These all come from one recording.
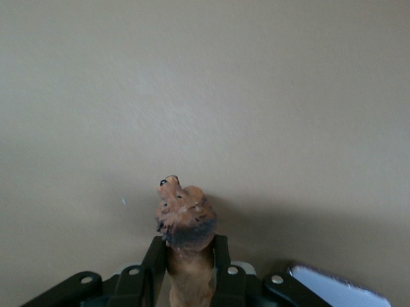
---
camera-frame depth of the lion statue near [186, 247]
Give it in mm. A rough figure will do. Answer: The camera depth at the lion statue near [186, 247] is 133 mm.
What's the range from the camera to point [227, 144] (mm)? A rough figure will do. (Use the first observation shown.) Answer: The photo places point [227, 144] at a depth of 200 mm.
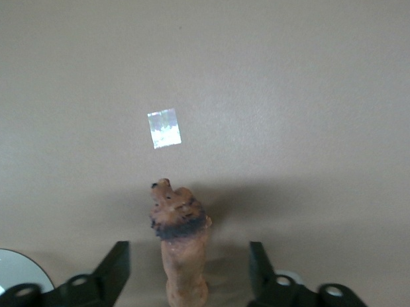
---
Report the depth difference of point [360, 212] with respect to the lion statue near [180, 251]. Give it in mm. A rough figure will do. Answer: From the camera, point [360, 212] is more distant than the lion statue near [180, 251] by 46 mm.
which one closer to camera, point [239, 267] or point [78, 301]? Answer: In the comparison between point [239, 267] and point [78, 301], the closer to the camera is point [78, 301].
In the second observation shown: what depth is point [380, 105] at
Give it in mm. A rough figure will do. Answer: The camera is separated from point [380, 105] by 206 mm.
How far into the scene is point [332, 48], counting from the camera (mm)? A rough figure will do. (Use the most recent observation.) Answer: The estimated depth of point [332, 48] from the camera is 209 mm.
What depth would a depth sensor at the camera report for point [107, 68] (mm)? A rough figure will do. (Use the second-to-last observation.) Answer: The distance between the lens and point [107, 68] is 205 mm.
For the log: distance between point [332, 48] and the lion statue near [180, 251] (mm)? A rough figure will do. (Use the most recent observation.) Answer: Measured point to point, point [332, 48] and the lion statue near [180, 251] are 196 mm apart.
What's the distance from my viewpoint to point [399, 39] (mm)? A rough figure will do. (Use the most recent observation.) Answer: The photo places point [399, 39] at a depth of 205 mm.
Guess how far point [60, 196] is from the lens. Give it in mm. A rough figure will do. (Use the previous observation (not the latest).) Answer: Measured from the camera, point [60, 196] is 204 mm away.
